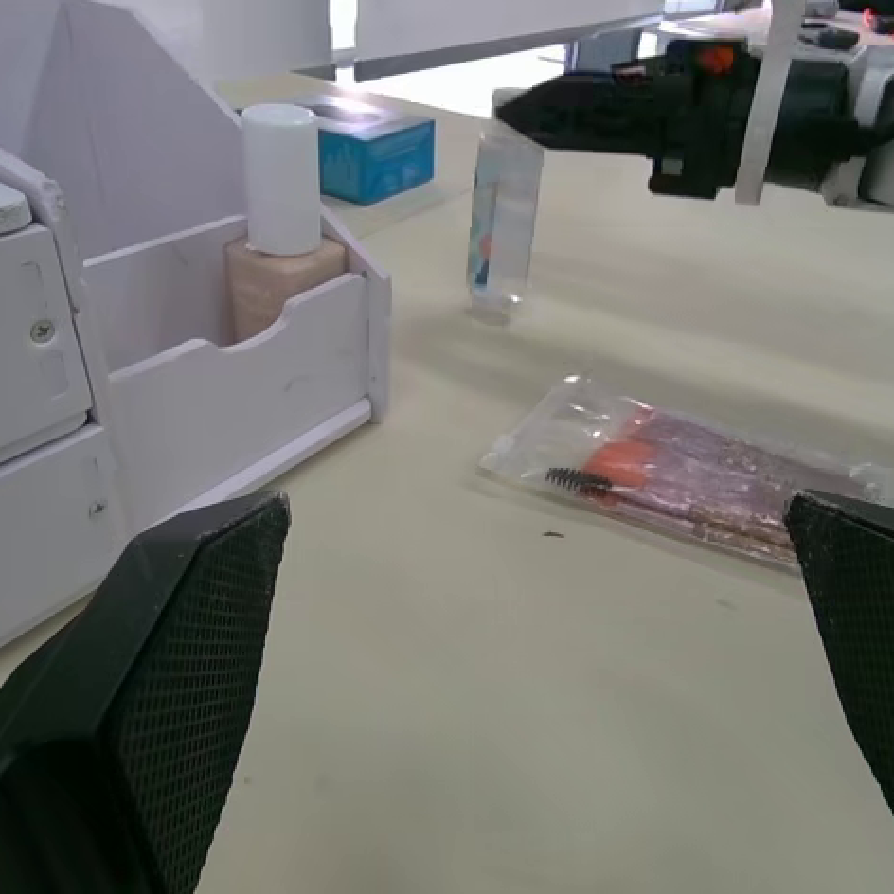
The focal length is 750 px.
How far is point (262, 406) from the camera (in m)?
0.25
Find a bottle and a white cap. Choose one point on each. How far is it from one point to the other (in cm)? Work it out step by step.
Bottle: at (285, 258), depth ≈ 26.2 cm
White cap: at (279, 131), depth ≈ 23.7 cm
Offset in the image plane ≈ 3.5 cm
Depth offset = 26.2 − 23.7 = 2.5 cm
Total distance = √(offset in the image plane² + depth offset²) = √(3.5² + 2.5²) = 4.3 cm
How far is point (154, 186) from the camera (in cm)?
30.3
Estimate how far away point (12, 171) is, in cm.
16.5
